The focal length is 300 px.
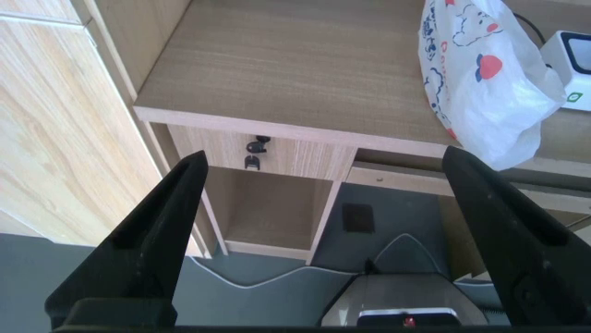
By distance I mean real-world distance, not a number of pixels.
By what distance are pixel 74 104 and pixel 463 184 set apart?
18.86 inches

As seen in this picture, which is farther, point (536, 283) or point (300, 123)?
point (300, 123)

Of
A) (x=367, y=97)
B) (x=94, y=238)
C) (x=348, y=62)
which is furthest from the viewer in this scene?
(x=94, y=238)

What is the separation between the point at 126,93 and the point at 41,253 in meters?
0.926

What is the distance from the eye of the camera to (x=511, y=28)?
33.9cm

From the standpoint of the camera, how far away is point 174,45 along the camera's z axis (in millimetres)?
475

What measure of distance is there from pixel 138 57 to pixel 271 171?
0.832ft

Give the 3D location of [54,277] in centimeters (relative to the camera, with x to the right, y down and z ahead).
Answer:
(-75.6, 32.4, 95.2)

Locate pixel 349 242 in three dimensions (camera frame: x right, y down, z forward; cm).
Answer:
(18.3, 23.8, 104.6)

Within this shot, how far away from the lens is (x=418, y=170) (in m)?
0.503

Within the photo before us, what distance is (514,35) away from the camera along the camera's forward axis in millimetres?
337

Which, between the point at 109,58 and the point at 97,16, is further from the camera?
the point at 109,58

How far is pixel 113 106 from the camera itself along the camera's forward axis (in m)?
0.408

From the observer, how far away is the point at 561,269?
7.2 centimetres

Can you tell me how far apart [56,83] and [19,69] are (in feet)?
0.129

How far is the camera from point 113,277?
7.4 cm

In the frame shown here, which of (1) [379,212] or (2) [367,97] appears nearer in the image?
(2) [367,97]

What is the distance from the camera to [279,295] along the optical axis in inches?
37.31

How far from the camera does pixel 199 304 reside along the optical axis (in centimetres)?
91.9

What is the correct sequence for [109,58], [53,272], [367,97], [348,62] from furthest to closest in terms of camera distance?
[53,272] > [348,62] > [367,97] > [109,58]

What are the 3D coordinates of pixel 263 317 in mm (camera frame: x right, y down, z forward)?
(-97, 431, 913)

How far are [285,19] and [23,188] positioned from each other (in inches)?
24.99

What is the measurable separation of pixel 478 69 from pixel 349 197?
83.6 cm
